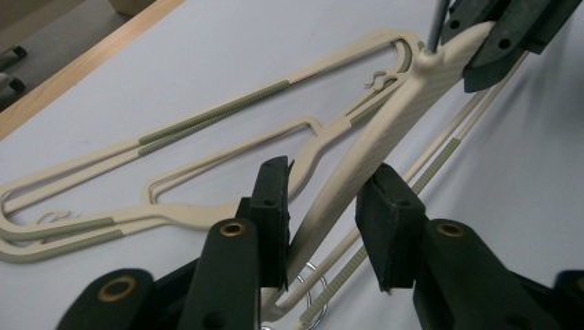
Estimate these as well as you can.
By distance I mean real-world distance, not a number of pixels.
the spot at [368, 263] ↔ the spot at [199, 167] distance:
6.1 inches
the spot at [245, 176] camera distance:
9.5 inches
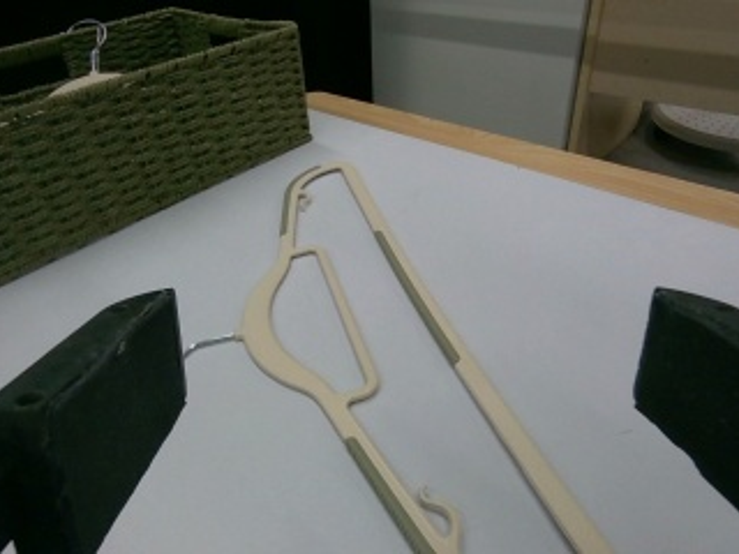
the spot at [536, 250] ↔ the spot at [158, 190] distance:
13.0 inches
the spot at [536, 250] camera distance:
14.6 inches
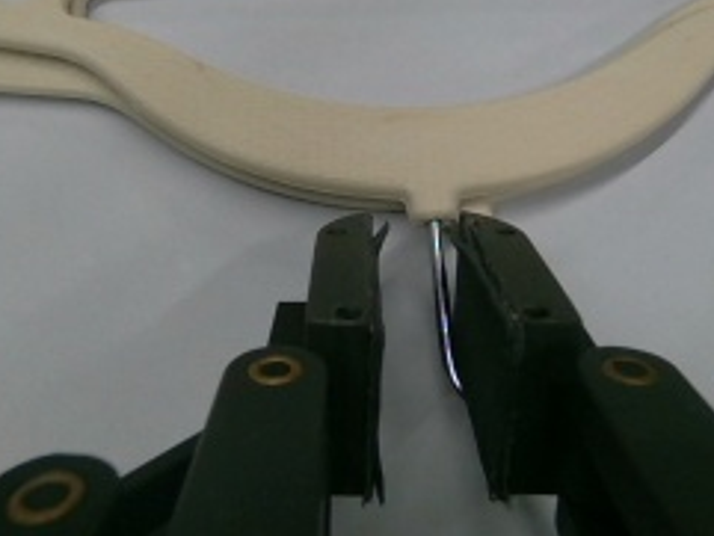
the spot at [368, 356] ↔ the thin metal hook @ [442, 309] distance:
1.0 inches
the spot at [170, 149] camera distance:
4.9 inches
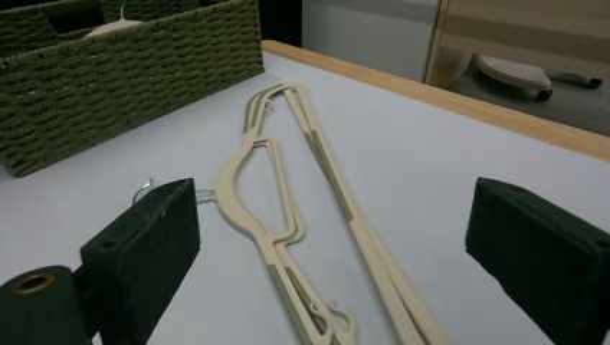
the basket @ [130, 79] ↔ the spot at [436, 237] distance:
15.6 inches
the basket @ [130, 79] camera distance:
15.5 inches
